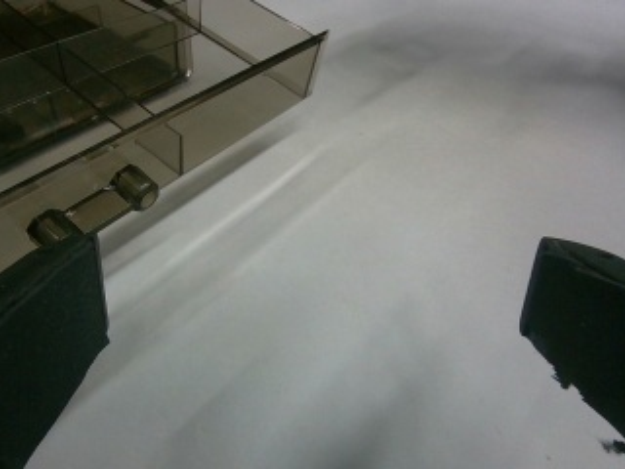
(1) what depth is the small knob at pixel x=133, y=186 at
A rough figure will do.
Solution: 117 millimetres
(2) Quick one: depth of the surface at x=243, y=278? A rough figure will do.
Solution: 157 millimetres
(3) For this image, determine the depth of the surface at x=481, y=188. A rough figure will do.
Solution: 216 millimetres
